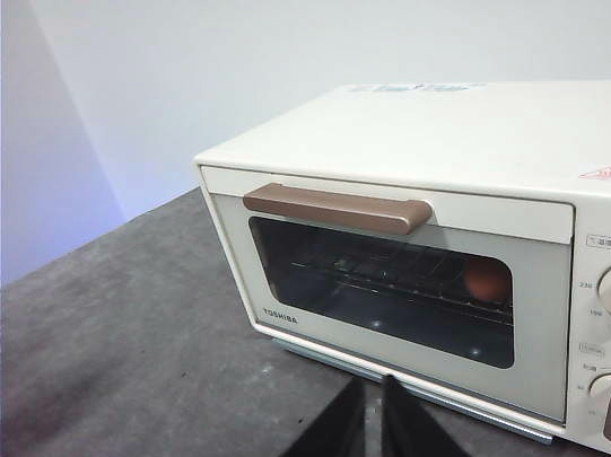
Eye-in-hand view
Which way across the photo must the handle at (398, 217) be dragged so that it reaches the cream toaster oven at (503, 247)? Answer right or left.
Answer: right
Give the horizontal direction the egg at (488, 277) has to move in to be centred in the image.
Answer: left
Is the egg at (488, 277) narrow enough for the jaws at an opening of 0.5 in?
Answer: No.
